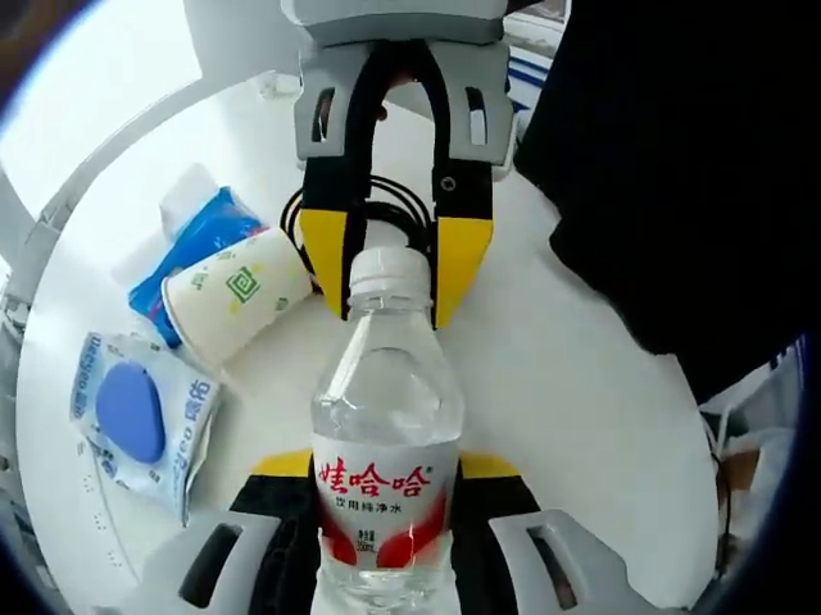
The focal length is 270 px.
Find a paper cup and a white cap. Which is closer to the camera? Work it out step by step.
Paper cup: pixel (226, 297), depth ≈ 12.7 cm
White cap: pixel (389, 268), depth ≈ 9.0 cm
Depths: 9.0 < 12.7
Closer to the camera: white cap
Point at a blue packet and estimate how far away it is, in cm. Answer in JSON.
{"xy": [223, 223], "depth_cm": 18.2}
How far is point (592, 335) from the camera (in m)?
0.179
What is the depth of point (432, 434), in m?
0.071
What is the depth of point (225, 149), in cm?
34.8
